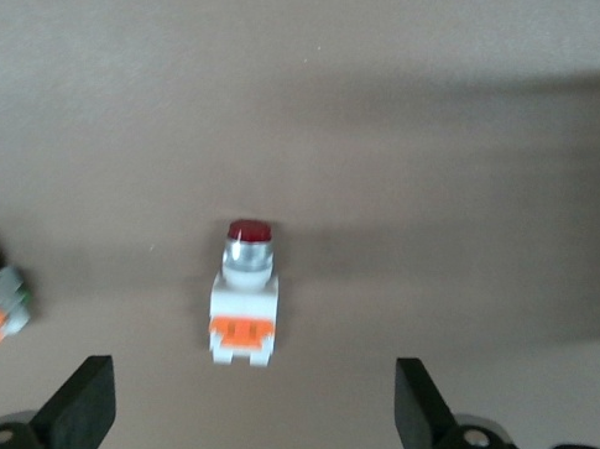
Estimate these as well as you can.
Input: How far does the red button at [246, 297] lie from the point of view of this shot (cm)?
Output: It's 26.3 cm away.
Input: Between the surface at [156, 147] and the red button at [246, 297], what's the distance (cm)?
Output: roughly 9.7 cm
Input: What's the depth to the surface at [578, 364] (cm)?
Output: Around 32.7 cm.
